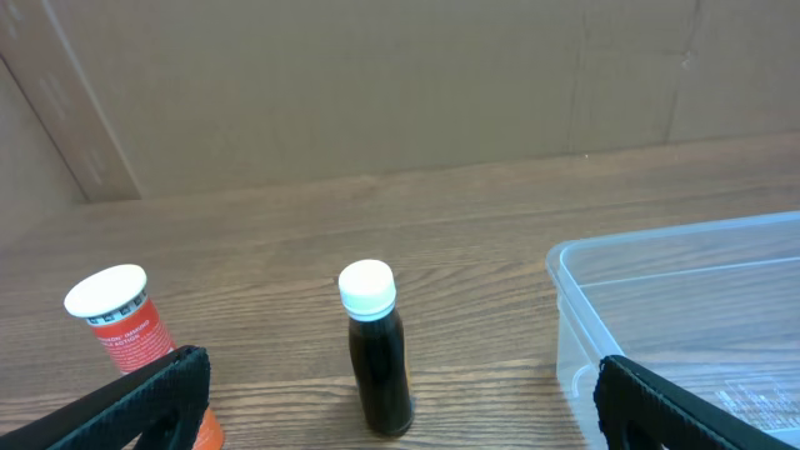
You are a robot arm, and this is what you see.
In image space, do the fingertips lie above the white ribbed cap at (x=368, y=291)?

Nope

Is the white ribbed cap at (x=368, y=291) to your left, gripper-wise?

Yep

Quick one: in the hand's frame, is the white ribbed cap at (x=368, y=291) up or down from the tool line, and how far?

Down by 0.049 m

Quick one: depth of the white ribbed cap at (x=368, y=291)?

0.208 m

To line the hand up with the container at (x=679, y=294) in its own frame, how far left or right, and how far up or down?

Right by 0.189 m; down by 0.090 m

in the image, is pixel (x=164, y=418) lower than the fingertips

Yep

